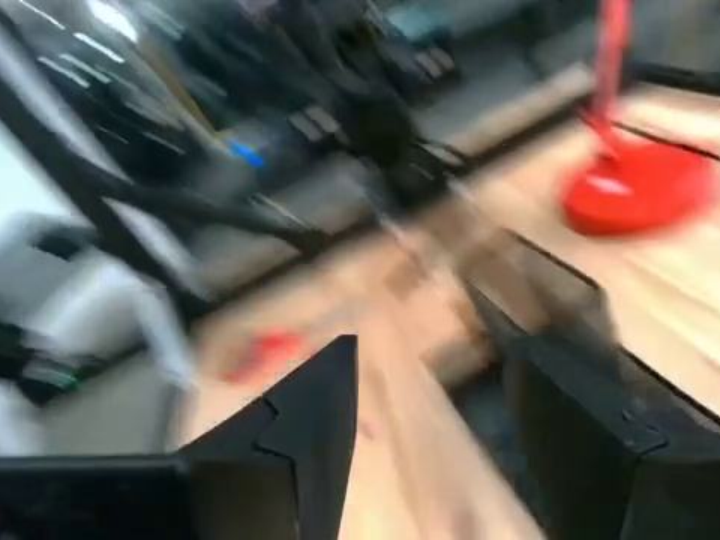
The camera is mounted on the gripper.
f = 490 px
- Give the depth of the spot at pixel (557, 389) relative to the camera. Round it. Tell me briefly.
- Close to 8cm.
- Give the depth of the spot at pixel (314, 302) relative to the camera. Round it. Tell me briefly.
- Close to 59cm.
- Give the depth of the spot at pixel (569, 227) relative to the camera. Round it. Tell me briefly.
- Close to 48cm.
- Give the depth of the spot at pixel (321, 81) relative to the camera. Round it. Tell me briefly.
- Close to 45cm.
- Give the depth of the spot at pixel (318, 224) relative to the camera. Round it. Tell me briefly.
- Close to 70cm.
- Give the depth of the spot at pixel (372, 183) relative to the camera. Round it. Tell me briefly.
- Close to 70cm.
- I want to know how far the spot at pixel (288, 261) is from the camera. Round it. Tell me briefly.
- The spot at pixel (288, 261) sits about 69cm away.
